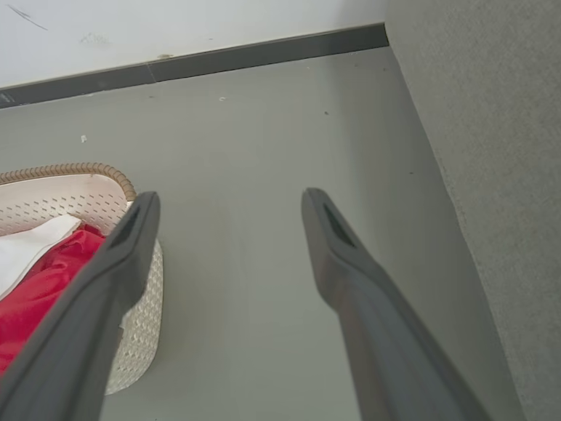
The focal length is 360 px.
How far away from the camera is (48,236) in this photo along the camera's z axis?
380mm

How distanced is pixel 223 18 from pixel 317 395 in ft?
1.670

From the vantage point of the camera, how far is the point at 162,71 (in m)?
0.586

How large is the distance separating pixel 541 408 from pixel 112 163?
1.787ft

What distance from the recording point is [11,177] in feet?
1.107

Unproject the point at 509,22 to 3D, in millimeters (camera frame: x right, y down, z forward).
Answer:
(138, -114, 233)

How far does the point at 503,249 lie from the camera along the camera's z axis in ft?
0.909

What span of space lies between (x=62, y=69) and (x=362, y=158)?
0.525m

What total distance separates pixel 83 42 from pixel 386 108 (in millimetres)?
486

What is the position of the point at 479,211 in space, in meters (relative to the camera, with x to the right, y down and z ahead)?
(0.149, 0.000, 0.301)

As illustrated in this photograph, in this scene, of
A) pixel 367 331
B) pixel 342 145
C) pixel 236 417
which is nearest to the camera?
pixel 367 331

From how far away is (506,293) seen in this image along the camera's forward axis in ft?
0.922

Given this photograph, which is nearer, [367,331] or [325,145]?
[367,331]

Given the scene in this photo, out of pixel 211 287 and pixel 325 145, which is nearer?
pixel 211 287

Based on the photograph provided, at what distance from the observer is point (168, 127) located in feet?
1.821

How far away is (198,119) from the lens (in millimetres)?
559

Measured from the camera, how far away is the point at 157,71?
585 millimetres

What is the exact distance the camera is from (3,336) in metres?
0.313

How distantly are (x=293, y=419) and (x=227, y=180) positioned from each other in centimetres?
29.6

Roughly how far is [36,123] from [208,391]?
1.806 ft

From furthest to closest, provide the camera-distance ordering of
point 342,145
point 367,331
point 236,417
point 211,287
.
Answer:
point 342,145, point 211,287, point 236,417, point 367,331

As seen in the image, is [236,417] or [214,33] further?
[214,33]

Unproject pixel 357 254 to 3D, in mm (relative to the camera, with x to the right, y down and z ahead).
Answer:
(17, 10, 86)
